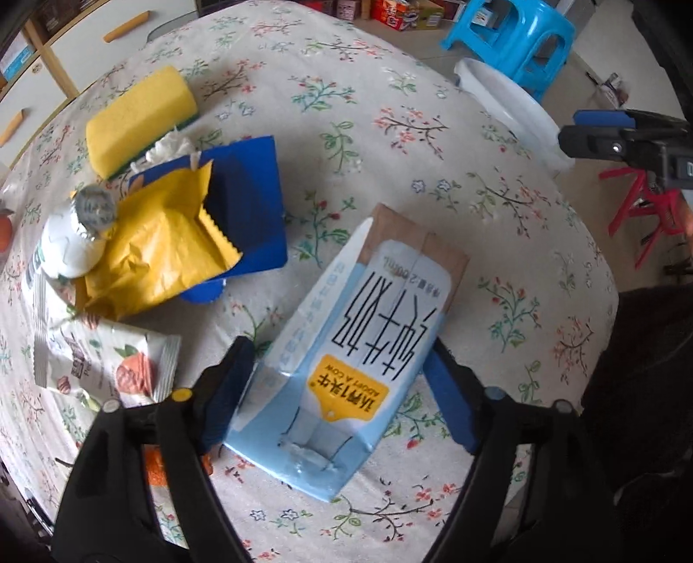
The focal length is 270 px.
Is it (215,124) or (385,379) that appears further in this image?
(215,124)

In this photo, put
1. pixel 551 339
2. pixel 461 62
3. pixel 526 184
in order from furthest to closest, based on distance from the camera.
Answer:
pixel 461 62, pixel 526 184, pixel 551 339

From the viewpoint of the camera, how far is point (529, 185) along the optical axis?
0.163 meters

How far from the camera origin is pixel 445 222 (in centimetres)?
14.6

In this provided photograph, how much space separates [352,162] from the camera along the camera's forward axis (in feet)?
0.494

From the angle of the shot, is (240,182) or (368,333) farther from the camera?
(240,182)

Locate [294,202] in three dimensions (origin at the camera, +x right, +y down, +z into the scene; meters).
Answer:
(-0.023, -0.038, 0.141)

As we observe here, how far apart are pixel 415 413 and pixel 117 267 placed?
0.166 m

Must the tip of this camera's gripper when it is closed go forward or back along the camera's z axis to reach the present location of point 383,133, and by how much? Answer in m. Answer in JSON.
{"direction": "forward", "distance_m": 0.028}

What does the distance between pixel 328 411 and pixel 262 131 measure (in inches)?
6.40

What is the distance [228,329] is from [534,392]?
0.616ft

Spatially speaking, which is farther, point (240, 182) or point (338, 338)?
point (240, 182)

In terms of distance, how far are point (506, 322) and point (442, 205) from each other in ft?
0.268

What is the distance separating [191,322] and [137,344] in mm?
32

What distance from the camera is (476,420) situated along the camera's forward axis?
61 millimetres

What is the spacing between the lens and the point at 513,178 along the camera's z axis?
0.162m

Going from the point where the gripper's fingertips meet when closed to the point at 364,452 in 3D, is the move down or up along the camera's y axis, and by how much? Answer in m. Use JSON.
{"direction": "down", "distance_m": 0.032}

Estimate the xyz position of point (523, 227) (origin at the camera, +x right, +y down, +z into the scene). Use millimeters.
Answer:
(132, -32, 152)

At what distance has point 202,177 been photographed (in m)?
0.104

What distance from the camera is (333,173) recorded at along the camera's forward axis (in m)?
0.148

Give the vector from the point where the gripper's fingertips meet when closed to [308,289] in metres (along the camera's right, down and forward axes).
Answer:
(-0.013, -0.026, 0.000)

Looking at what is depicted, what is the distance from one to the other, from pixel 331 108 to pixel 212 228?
0.125 meters

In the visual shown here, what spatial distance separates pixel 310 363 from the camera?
0.093 meters

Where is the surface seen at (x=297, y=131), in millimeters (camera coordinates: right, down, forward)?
(-25, -90, 153)

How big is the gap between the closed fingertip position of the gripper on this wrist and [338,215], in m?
0.067

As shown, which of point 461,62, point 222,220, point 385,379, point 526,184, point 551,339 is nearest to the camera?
point 385,379

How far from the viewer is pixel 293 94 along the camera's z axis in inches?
6.37
